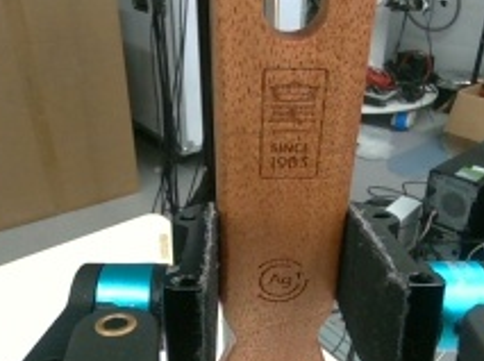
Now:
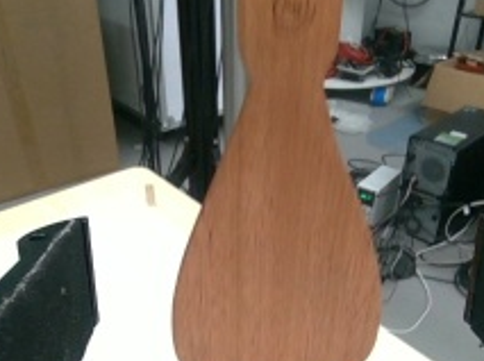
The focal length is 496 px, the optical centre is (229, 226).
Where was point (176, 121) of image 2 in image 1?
[195, 146]
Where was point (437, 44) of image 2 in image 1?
[461, 68]
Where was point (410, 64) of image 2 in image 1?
[433, 89]
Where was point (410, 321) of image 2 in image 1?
hidden
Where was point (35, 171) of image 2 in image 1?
[56, 193]
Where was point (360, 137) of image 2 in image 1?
[380, 163]
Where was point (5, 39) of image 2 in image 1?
[31, 67]
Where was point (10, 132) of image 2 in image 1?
[32, 156]
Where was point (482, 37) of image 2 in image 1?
out of view
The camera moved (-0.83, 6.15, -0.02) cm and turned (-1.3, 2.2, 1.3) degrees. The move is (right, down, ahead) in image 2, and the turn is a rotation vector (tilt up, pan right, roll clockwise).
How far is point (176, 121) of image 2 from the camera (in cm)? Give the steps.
Match in image 1: (195, 146)
Lens distortion: small
Corrected for the turn = (195, 146) rotated by (1.3, -2.2, -1.3) degrees = (174, 135)
Parallax in y = 135 - 121 = 14 px
Pixels from centre = 135 - 226 = -91 px
Depth = (focal length × move down - pixels from centre × move ahead) / parallax = (496 × 6.15 - (-91) × (-0.02)) / 14 = (3050.4 - 1.82) / 14 = 3048.58 / 14 = 217.8 cm
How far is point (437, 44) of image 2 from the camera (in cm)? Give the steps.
Match in image 1: (461, 68)
Lens distortion: small
Corrected for the turn = (461, 68) rotated by (1.3, -2.2, -1.3) degrees = (436, 53)
Parallax in y = 53 - 44 = 9 px, too small to triangulate
Depth by eye ≈ 302.1 cm
